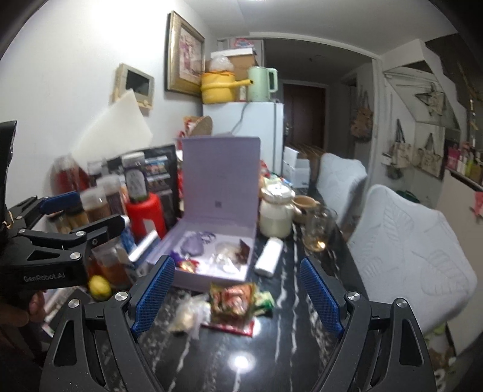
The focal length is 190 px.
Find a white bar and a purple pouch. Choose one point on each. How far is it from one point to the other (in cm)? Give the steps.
White bar: at (269, 256), depth ≈ 44.5 cm
Purple pouch: at (193, 244), depth ≈ 47.5 cm
Gap in the image plane ≈ 19.7 cm
Depth gap = 47.5 - 44.5 = 3.0 cm
Distance = √(gap in the image plane² + depth gap²) = √(19.7² + 3.0²) = 19.9 cm
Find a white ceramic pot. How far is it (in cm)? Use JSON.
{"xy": [276, 211], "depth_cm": 49.1}
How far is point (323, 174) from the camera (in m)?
0.92
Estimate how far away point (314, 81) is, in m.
2.94
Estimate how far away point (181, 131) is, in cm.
99.6
